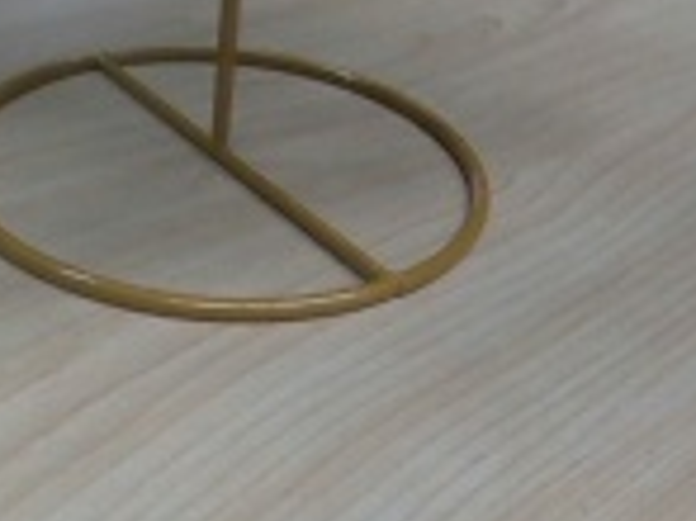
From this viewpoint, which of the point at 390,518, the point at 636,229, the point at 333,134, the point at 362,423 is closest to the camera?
the point at 390,518

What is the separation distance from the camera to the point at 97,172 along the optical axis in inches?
11.70

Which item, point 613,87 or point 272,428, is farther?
point 613,87

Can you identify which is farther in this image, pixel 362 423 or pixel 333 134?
pixel 333 134

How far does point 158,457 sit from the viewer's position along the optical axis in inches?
8.09

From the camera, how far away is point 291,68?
1.232ft

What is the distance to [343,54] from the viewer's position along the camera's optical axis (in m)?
0.399

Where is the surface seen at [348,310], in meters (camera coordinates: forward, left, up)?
(0.257, 0.001, -0.013)

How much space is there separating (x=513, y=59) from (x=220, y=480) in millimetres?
261

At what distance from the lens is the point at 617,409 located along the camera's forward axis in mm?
242

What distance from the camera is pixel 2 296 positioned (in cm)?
24.2

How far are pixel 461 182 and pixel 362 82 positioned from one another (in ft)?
0.217

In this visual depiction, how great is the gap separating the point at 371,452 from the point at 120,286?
7.5cm

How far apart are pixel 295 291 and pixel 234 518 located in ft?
0.257

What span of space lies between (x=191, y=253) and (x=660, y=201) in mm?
152

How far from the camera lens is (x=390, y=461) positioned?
216mm

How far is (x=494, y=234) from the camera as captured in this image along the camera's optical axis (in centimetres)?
30.1

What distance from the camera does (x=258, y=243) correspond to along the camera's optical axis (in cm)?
27.7

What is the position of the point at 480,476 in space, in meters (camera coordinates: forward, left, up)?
(0.216, -0.027, -0.045)

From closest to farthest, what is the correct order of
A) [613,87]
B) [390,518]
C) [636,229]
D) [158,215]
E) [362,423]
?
[390,518] → [362,423] → [158,215] → [636,229] → [613,87]

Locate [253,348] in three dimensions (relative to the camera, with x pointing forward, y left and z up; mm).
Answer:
(240, 23, -21)

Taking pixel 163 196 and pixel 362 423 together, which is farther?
pixel 163 196

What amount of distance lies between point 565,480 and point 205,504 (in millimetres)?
76
